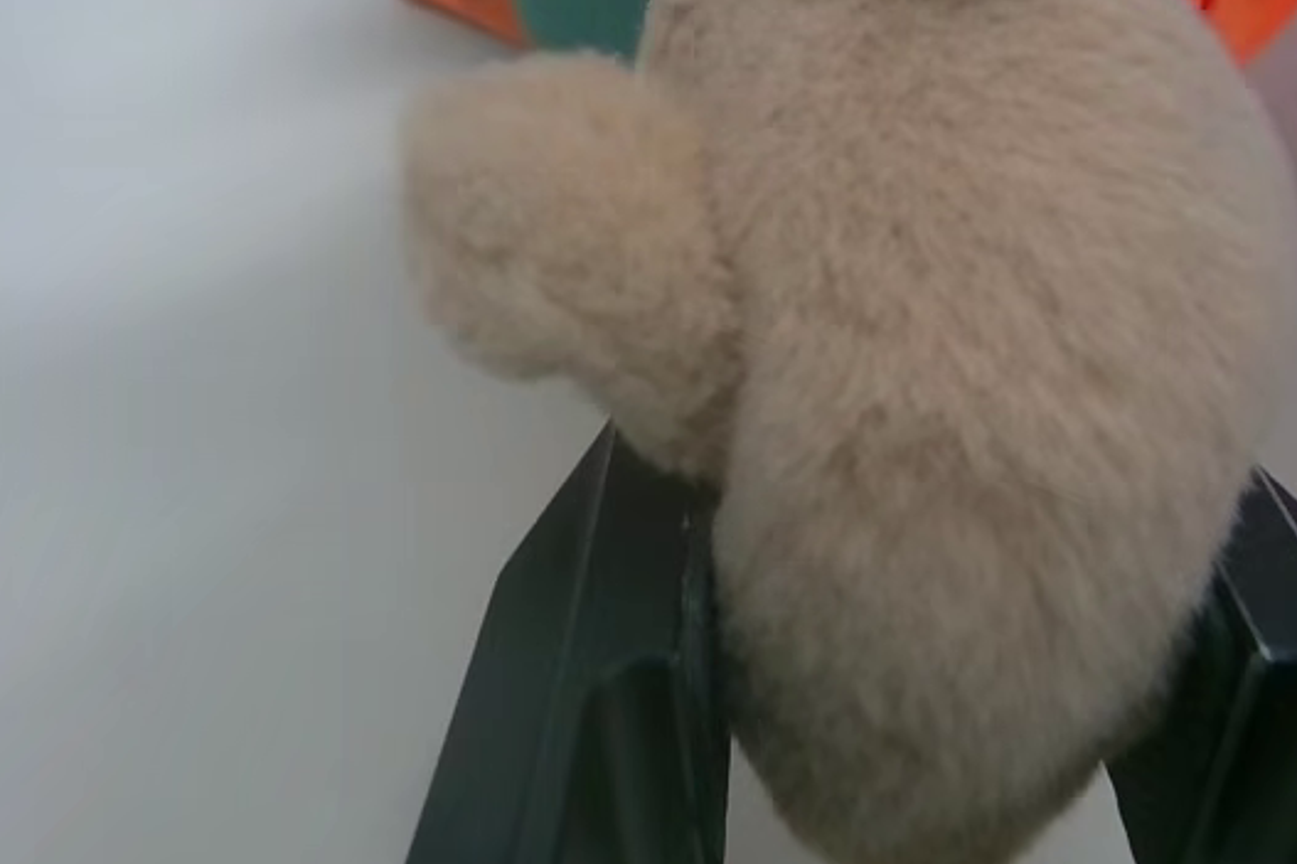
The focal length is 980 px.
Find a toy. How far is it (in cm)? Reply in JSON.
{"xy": [916, 249], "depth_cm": 6.2}
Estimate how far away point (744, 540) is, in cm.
6.2
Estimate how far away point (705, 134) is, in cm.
7.0
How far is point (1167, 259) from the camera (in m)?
0.062
